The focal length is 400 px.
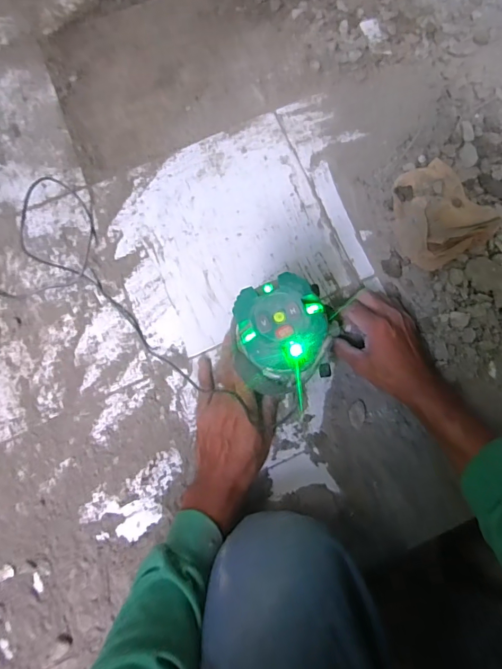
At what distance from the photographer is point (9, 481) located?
0.59m

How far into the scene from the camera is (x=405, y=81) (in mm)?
546

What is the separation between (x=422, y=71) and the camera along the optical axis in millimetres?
543

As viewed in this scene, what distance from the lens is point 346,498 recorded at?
51.1cm

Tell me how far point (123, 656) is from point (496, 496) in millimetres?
349

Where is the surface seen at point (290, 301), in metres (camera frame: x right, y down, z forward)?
(0.038, -0.032, 0.349)

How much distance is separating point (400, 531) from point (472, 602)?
17.8 centimetres

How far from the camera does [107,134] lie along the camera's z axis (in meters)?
0.64

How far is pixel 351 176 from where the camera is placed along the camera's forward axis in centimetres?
54.7

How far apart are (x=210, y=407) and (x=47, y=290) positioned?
0.978 feet

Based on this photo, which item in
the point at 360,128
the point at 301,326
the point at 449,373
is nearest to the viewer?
the point at 301,326

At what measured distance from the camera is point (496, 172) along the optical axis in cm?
50.2

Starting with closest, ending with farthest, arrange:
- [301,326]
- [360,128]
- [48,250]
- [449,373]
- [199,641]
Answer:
1. [301,326]
2. [199,641]
3. [449,373]
4. [360,128]
5. [48,250]

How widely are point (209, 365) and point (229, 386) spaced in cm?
5.3

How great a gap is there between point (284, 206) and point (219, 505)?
391mm

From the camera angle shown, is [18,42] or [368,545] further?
[18,42]

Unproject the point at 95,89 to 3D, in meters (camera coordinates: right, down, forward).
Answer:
(-0.257, -0.415, 0.656)

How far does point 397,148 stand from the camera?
0.52m

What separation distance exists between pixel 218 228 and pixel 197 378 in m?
0.21

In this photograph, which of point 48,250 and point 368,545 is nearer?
point 368,545

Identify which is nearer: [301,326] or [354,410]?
[301,326]

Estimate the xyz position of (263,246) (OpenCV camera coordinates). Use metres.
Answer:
(0.021, -0.131, 0.563)

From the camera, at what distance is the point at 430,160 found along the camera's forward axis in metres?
0.51
